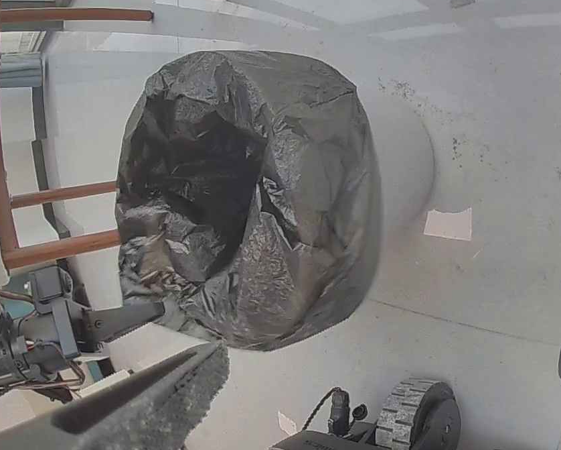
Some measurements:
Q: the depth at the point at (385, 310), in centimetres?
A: Around 48.4 centimetres.
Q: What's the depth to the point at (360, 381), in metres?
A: Around 0.570 metres.
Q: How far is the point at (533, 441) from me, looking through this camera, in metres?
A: Around 0.356 metres.
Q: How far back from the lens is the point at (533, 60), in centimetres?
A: Around 25.0 centimetres.
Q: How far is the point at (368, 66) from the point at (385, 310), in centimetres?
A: Around 33.8 centimetres.
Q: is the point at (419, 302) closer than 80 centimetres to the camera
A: Yes.
